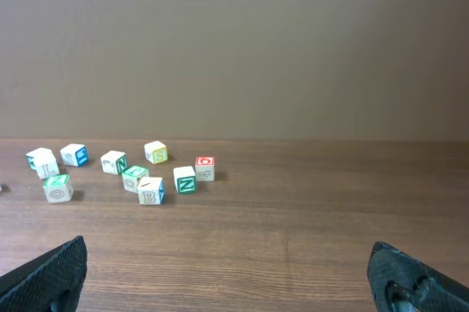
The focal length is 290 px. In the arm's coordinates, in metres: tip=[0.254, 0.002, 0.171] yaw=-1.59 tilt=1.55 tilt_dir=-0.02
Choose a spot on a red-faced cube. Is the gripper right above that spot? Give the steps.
Red-faced cube: pixel (205, 161)
Where the gripper would land: below the picture
Gap right in the picture ≈ -0.039 m
Gap up in the picture ≈ 0.354 m
Picture right, in the arm's axes = (cos(yaw), sin(yaw)) = (cos(-1.59), sin(-1.59)) = (-0.019, -1.000)
Picture up, in the arm's axes = (-sin(yaw), cos(yaw)) = (1.000, -0.019)
Move = gap right * picture right + gap up * picture up = -0.039 * (-0.019, -1.000) + 0.354 * (1.000, -0.019) = (0.355, 0.032) m
Target = tip + move = (0.254, 0.002) + (0.355, 0.032) = (0.609, 0.034) m
Distance to move = sqrt(0.355^2 + 0.032^2) = 0.356 m
Lined up (within 0.02 m)? 0.356 >= 0.02, so no
